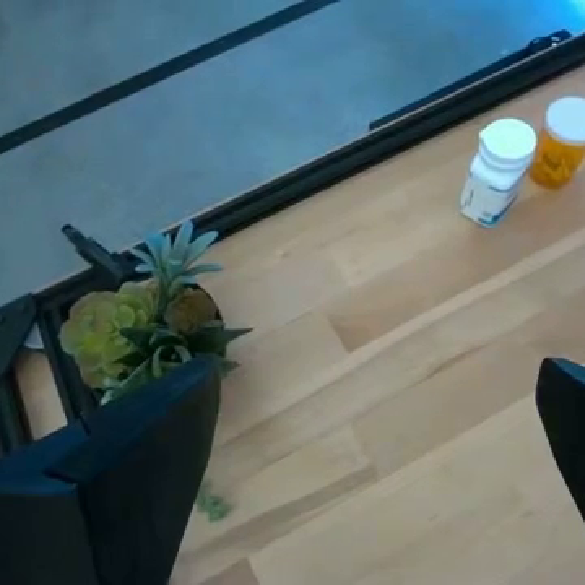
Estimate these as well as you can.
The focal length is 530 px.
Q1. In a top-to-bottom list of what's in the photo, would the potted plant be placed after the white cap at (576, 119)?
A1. Yes.

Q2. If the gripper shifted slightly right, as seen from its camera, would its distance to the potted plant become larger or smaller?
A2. Larger.

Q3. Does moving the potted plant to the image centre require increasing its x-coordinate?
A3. Yes.

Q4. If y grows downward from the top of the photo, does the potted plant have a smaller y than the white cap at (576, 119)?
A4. No.

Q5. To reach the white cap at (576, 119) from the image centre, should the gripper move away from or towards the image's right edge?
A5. Towards.

